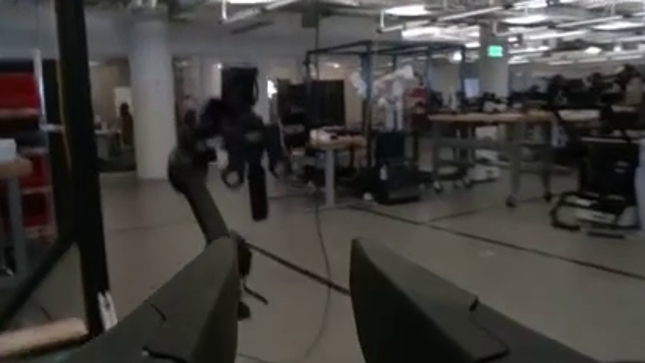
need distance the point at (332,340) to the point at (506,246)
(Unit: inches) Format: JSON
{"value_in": 75.8}
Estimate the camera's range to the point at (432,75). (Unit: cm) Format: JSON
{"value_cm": 574.5}
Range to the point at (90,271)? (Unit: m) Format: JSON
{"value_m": 0.783}
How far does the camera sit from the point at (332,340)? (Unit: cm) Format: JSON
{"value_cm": 266.4}
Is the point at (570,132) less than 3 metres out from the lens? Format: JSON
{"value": false}
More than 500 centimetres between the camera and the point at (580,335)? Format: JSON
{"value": false}
